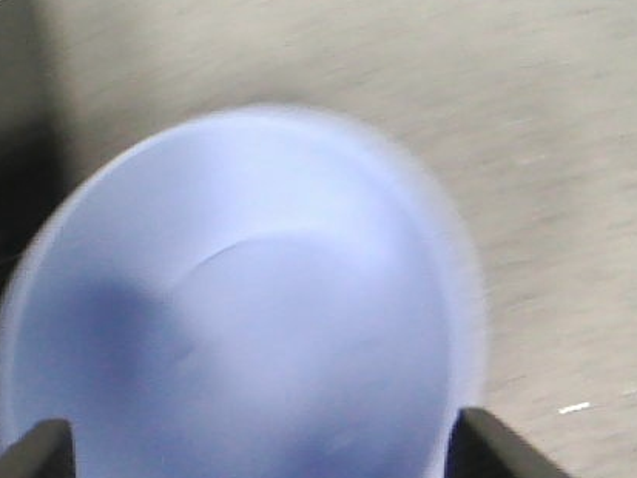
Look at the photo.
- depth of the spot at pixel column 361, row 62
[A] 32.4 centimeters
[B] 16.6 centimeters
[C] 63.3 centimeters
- A
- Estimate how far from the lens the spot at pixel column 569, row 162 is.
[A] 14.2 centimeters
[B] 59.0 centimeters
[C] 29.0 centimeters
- C
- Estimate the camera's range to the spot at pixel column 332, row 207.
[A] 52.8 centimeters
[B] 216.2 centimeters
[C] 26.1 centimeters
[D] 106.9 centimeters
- C
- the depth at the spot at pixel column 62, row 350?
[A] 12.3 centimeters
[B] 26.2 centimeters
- B
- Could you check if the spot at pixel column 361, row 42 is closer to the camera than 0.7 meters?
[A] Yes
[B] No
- A
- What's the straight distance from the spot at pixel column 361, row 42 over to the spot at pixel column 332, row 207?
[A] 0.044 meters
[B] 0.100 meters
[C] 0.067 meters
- B
